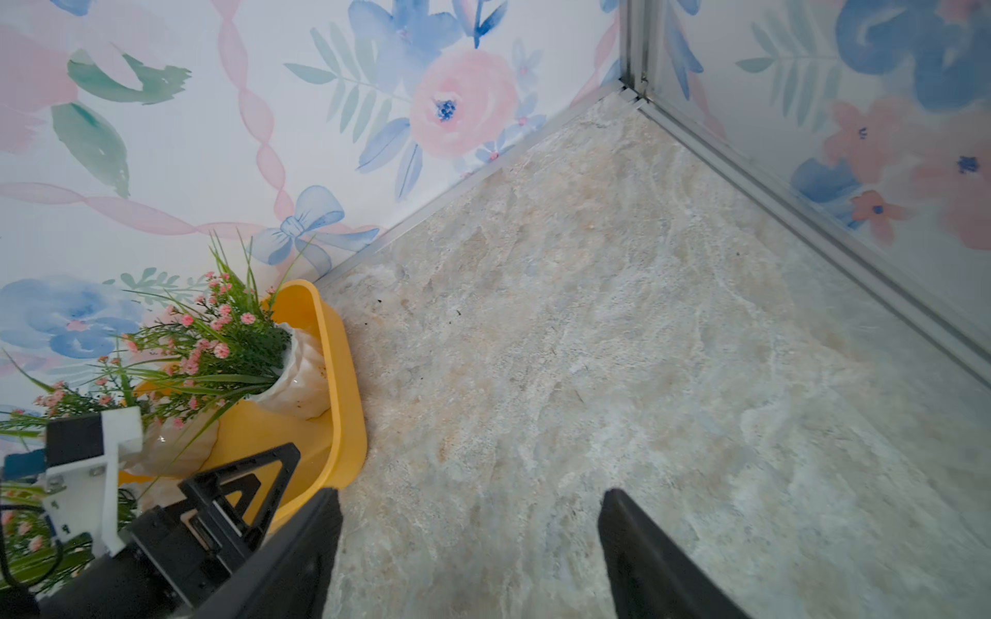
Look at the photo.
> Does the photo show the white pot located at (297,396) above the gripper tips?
Yes.
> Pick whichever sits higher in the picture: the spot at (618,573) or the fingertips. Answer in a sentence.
The fingertips are higher in the picture.
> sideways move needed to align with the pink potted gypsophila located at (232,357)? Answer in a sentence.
To be in line with the pink potted gypsophila located at (232,357), the fingertips should slide 23.6 cm left.
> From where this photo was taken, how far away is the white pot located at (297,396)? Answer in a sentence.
The depth at the white pot located at (297,396) is 37.8 cm.
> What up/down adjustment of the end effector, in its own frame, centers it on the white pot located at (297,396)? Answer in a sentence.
For the arm to point straight at the white pot located at (297,396), its up/down shift in the gripper's frame is 16.0 cm down.
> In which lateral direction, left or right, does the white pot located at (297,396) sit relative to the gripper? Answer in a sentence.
With the gripper as reference, the white pot located at (297,396) sits to the left.
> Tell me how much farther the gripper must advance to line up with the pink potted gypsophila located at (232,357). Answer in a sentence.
The pink potted gypsophila located at (232,357) lies ahead of the gripper tips, along the gripper axis, by 21.8 cm.
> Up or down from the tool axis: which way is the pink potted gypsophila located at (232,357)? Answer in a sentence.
In the tool frame, pointing straight at the pink potted gypsophila located at (232,357) requires the gripper to move down.
